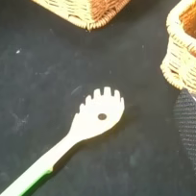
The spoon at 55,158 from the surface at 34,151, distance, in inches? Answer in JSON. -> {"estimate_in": 1.0}
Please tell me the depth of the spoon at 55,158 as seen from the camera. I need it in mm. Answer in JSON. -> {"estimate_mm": 293}
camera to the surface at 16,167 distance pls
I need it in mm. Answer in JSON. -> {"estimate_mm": 297}
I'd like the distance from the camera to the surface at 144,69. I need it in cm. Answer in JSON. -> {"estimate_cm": 34.3}
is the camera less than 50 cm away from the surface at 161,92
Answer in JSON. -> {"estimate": true}
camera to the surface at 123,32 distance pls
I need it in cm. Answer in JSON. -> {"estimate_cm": 37.2}
